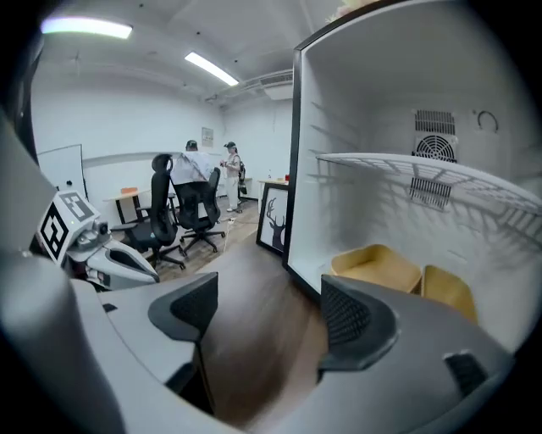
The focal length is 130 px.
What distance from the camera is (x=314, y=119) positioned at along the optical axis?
0.176 metres

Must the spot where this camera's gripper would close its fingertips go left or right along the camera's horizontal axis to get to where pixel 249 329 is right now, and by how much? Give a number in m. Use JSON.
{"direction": "left", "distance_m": 0.025}

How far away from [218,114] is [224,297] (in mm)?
4769

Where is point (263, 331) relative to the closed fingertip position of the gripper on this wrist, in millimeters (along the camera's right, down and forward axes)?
(-1, 140, 59)

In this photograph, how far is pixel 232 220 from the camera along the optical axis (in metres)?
2.523

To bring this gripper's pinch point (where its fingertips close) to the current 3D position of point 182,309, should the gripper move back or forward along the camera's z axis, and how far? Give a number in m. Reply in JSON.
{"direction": "back", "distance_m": 0.058}

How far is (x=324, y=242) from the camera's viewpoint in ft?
0.933

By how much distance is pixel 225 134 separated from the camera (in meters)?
3.757

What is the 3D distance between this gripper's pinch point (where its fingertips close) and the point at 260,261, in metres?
0.249

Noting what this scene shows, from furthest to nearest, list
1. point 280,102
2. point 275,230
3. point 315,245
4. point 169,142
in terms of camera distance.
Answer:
point 280,102, point 169,142, point 275,230, point 315,245

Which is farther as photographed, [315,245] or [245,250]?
[245,250]

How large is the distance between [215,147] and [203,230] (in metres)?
3.263

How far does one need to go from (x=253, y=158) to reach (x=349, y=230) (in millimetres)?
3742

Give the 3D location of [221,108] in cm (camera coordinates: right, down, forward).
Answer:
(-154.1, -343.6, 332.2)

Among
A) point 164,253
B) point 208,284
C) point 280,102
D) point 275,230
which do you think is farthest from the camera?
point 280,102

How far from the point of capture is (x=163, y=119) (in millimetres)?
2066

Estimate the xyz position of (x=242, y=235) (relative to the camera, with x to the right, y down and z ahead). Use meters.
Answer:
(-0.423, 0.345, 2.018)

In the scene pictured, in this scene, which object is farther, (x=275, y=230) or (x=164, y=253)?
(x=164, y=253)

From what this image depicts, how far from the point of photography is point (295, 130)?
0.187 m

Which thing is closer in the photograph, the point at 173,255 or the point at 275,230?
the point at 275,230

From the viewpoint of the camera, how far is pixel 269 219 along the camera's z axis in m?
0.390

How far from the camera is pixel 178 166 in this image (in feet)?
3.325

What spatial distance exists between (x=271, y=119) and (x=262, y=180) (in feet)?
6.262

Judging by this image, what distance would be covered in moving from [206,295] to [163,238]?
1.304 metres

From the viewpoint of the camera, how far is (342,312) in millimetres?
54

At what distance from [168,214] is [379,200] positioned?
1503 millimetres

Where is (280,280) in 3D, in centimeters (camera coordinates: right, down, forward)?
(2.8, 15.6, 28.0)
